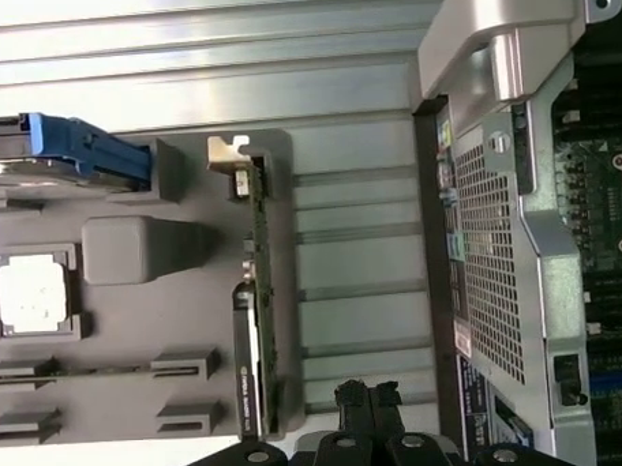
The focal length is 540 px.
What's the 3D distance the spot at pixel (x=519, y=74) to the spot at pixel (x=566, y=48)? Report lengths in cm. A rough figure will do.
Just about 2 cm.

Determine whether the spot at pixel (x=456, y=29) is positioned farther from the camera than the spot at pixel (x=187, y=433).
No

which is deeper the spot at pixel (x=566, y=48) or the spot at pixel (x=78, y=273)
It's the spot at pixel (x=78, y=273).

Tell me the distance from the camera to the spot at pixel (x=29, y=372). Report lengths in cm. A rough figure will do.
Somewhere near 35 cm.

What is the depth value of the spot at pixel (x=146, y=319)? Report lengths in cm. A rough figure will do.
That's 37 cm.

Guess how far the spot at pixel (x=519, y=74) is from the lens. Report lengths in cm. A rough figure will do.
That's 20 cm.

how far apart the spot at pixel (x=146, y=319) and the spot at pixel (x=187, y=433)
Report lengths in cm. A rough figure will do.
8 cm

